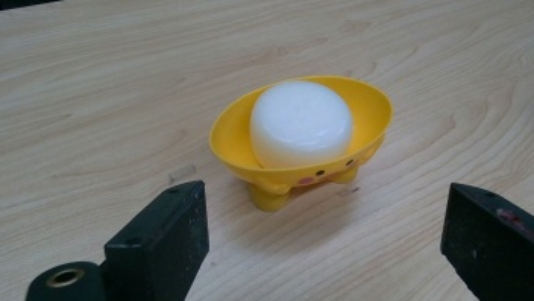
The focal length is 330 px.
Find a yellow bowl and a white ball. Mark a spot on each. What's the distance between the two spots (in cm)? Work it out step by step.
Yellow bowl: pixel (272, 181), depth ≈ 19.7 cm
White ball: pixel (301, 117), depth ≈ 19.6 cm
Difference across the image ≈ 4.2 cm
Depth difference = 19.7 - 19.6 = 0.1 cm
Distance = sqrt(difference across the image^2 + depth difference^2) = sqrt(4.2^2 + 0.1^2) = 4.2 cm
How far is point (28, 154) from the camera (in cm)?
24.1
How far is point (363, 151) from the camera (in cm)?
20.4
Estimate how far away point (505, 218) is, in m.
0.075
